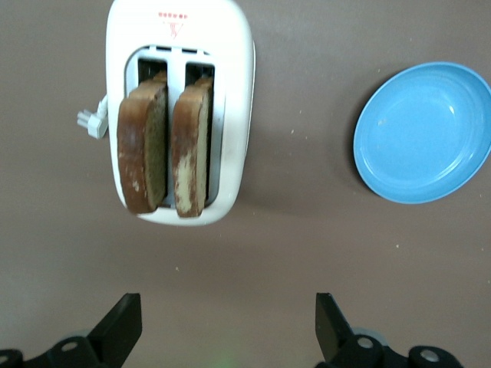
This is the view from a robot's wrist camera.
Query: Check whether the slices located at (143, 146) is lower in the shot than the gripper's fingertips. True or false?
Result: False.
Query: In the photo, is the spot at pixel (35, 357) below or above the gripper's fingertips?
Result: The spot at pixel (35, 357) appears below the gripper's fingertips in the photo.
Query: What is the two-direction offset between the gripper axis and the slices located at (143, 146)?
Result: Shift 65 mm to the left and 87 mm up.
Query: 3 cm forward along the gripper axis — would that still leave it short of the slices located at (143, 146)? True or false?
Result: true
